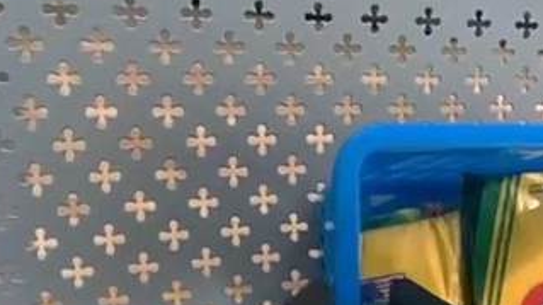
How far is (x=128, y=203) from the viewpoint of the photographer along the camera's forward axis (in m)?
0.138

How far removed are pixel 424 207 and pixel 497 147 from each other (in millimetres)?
37

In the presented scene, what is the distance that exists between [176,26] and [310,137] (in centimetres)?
4.3

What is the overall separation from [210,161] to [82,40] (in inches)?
1.62

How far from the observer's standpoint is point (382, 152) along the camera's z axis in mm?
100

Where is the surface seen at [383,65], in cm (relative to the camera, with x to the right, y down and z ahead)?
(3.0, -2.3, 14.9)

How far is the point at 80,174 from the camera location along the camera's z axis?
136 millimetres

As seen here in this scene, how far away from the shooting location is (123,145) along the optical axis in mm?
138

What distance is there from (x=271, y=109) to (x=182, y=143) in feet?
0.079

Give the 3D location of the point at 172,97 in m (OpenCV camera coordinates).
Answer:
(-0.024, -0.013, 0.140)

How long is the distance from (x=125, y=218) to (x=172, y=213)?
0.012m

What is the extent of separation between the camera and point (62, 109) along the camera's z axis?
0.136m

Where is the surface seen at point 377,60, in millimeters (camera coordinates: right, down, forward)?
(28, -24, 149)

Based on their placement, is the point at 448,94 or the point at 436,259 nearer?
the point at 436,259

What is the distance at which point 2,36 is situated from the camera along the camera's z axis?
13.4cm

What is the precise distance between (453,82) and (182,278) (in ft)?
0.297

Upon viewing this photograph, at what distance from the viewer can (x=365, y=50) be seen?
0.486 feet

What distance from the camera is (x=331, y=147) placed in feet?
0.484

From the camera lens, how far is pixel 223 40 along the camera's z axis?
14.2 centimetres
